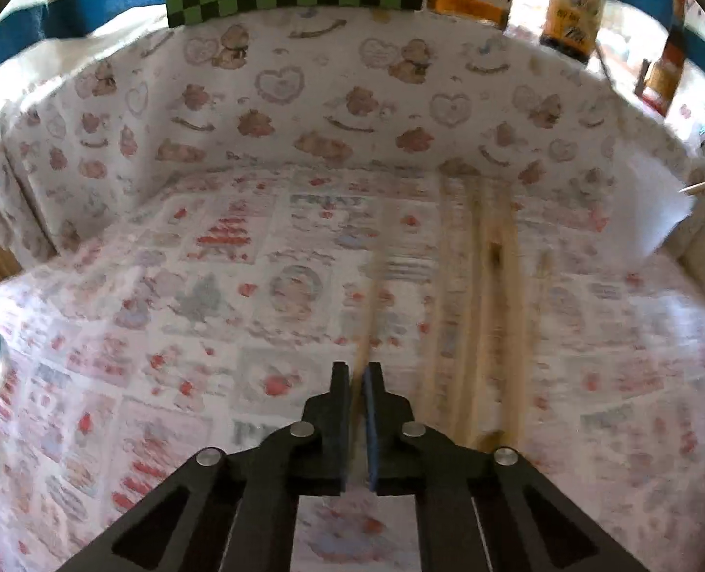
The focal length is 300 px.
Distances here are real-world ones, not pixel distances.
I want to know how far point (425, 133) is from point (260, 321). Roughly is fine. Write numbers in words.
one hundred ninety-six millimetres
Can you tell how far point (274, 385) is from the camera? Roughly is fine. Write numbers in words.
one hundred twenty-seven millimetres
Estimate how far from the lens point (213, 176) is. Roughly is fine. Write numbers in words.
two hundred thirty-seven millimetres
